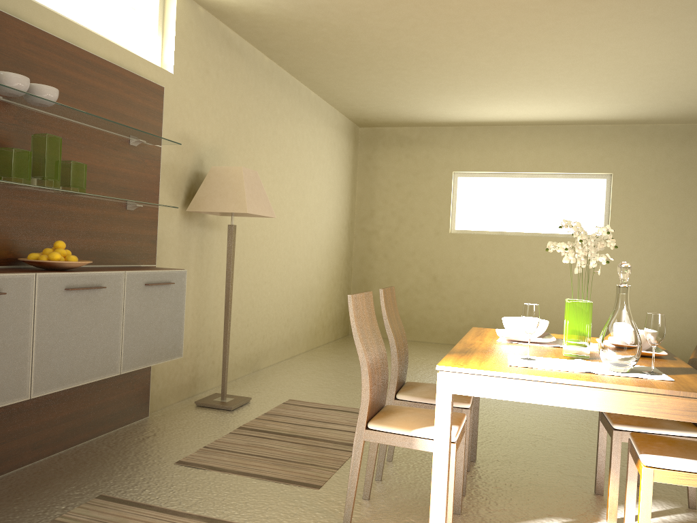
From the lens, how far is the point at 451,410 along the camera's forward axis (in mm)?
2297

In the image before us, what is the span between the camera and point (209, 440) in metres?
3.72

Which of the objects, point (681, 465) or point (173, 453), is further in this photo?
point (173, 453)

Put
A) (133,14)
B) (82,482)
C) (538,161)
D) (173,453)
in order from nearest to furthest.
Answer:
(82,482)
(173,453)
(133,14)
(538,161)

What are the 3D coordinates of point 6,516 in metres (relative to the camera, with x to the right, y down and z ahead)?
(-1.46, 1.09, 2.58)

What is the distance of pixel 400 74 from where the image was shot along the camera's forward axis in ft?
19.8

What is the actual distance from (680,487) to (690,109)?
195 inches

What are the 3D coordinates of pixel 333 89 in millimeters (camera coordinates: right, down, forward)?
(-170, -1911, 6711)

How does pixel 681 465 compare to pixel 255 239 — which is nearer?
pixel 681 465

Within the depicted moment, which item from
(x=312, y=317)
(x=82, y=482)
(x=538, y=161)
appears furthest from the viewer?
(x=538, y=161)

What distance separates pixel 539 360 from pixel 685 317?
5974mm

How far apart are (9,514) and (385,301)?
1977mm

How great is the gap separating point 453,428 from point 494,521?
22.4 inches

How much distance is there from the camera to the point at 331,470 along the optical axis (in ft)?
10.9

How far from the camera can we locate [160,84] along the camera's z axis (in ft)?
13.6

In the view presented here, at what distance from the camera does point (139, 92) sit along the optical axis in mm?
3854

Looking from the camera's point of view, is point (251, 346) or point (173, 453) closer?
point (173, 453)

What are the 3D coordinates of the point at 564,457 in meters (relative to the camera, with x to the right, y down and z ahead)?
(1.34, 1.22, 3.75)

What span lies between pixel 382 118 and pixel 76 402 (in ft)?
18.5

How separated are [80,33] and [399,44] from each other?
269cm

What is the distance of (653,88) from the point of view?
6.03 meters

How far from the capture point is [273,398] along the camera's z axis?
4.82 meters

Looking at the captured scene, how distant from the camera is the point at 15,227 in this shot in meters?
3.00
